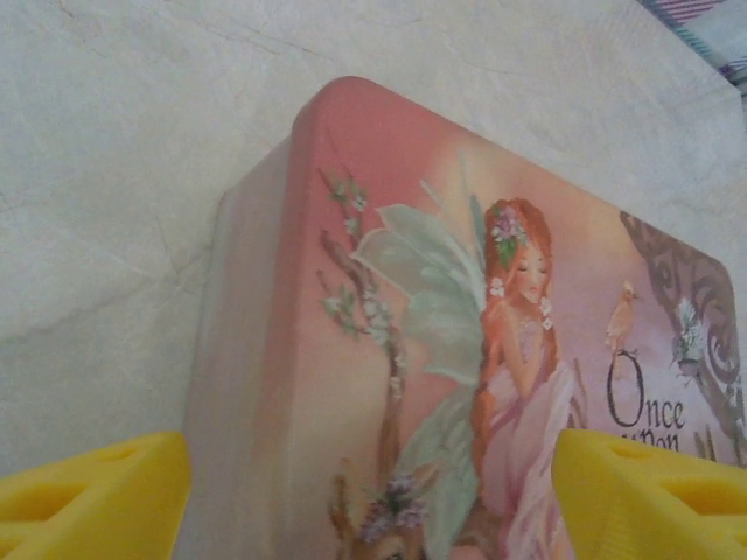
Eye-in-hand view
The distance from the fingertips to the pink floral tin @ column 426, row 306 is 4.0 centimeters.
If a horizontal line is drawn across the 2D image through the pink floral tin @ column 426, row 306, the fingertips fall below it.
